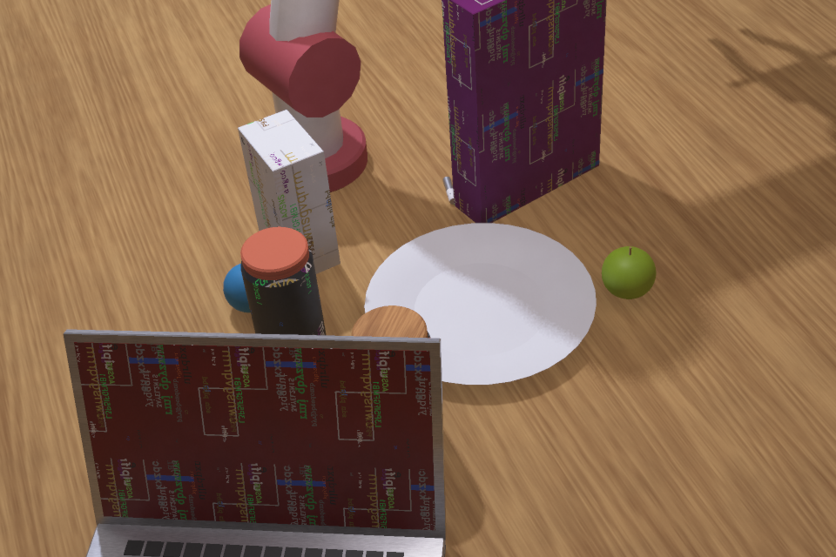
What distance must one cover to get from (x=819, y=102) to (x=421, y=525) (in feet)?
2.775

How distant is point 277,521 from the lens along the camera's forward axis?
1.136 meters

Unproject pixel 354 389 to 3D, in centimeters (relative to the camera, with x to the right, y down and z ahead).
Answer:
(-5.6, 9.8, 106.6)

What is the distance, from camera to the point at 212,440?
1106 mm

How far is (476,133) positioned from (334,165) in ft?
0.738

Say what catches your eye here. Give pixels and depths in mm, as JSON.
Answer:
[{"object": "jar", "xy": [281, 283], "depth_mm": 1214}, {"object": "plate", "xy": [490, 298], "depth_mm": 1362}]

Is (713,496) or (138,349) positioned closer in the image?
(138,349)

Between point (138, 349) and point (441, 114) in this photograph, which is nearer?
point (138, 349)

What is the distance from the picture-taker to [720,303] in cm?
133.8

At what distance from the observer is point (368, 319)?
1151mm

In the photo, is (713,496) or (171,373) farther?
(713,496)

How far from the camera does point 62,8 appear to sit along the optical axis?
6.261 feet

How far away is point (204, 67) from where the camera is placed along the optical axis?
1756 millimetres

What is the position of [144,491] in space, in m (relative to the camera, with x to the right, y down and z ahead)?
(-0.257, 0.200, 1.139)

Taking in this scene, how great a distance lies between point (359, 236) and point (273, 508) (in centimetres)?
42.9

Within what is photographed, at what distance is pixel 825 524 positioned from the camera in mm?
1121

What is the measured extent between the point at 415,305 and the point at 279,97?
0.306 meters

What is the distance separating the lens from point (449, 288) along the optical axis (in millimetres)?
1379
